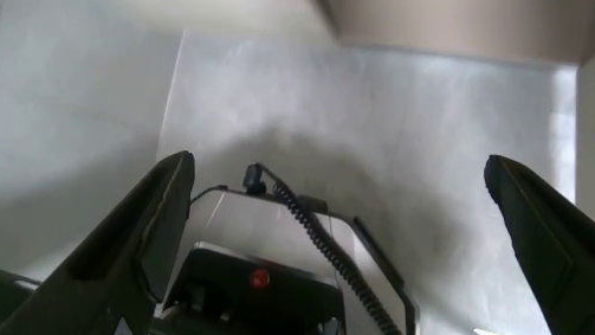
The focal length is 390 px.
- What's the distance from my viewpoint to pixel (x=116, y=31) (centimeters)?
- 80.0 centimeters
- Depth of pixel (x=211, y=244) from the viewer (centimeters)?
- 61.9 centimeters
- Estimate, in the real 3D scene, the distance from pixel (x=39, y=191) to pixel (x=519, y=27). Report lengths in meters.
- 0.887 meters
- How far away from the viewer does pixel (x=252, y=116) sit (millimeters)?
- 885 millimeters
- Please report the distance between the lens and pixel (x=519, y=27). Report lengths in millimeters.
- 597 millimeters
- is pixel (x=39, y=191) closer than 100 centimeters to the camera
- Yes
